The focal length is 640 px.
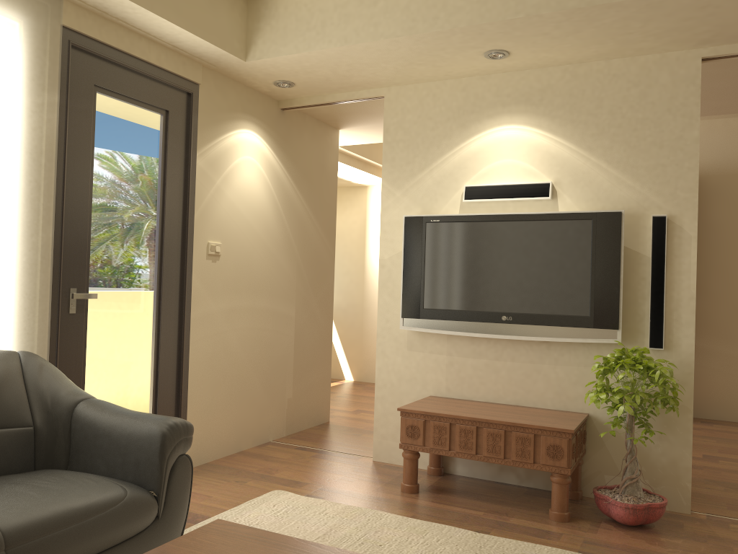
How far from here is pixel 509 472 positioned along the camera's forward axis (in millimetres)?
3999

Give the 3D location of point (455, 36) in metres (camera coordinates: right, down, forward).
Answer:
(0.48, -1.33, 3.53)

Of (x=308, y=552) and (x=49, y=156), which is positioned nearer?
(x=308, y=552)

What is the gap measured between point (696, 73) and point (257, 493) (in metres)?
3.44

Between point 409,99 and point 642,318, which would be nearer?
point 642,318

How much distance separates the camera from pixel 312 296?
17.7ft

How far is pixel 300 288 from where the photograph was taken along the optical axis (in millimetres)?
5211

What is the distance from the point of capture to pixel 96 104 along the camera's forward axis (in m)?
3.47

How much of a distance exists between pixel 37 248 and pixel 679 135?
3474 millimetres

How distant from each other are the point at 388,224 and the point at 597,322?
1.53 metres

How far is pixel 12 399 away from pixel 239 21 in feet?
8.52

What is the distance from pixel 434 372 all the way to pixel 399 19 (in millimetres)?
2194

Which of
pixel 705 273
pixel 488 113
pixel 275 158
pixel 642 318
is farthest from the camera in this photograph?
pixel 705 273

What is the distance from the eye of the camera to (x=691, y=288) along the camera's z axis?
11.7 ft

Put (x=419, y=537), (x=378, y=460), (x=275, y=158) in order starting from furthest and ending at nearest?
(x=275, y=158) > (x=378, y=460) > (x=419, y=537)

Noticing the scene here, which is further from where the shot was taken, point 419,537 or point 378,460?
point 378,460

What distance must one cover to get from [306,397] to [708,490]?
117 inches

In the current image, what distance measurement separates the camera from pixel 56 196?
3207 mm

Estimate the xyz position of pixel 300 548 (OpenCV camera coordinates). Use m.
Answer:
(-0.19, 0.74, 1.74)

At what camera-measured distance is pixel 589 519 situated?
134 inches

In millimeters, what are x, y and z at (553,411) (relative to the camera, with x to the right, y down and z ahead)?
(1101, 804, 3823)

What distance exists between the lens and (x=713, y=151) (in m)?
6.42

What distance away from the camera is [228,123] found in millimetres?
4368
